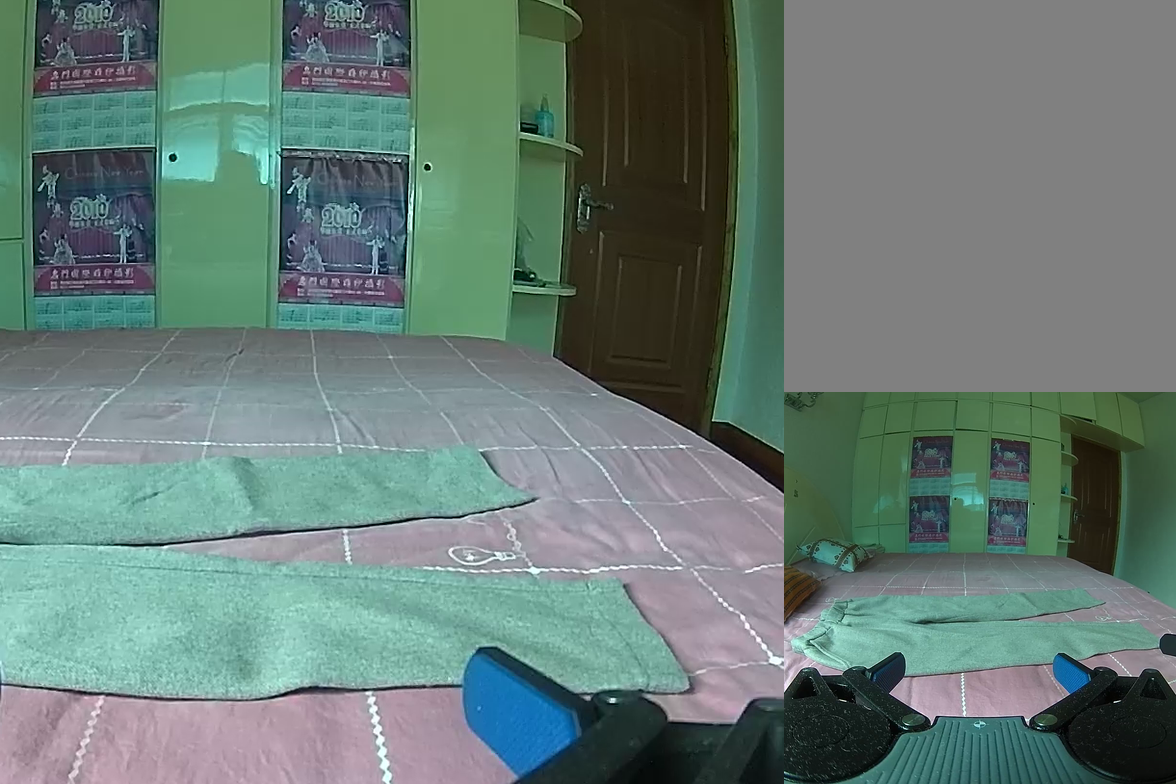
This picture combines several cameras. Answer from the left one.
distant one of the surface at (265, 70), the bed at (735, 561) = The surface at (265, 70)
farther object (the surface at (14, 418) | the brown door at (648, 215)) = The brown door at (648, 215)
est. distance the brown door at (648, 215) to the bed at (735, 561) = 258 cm
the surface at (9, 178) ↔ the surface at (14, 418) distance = 145 cm
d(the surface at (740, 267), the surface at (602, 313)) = 79 cm
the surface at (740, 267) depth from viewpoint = 307 cm
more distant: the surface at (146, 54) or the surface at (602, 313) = The surface at (602, 313)
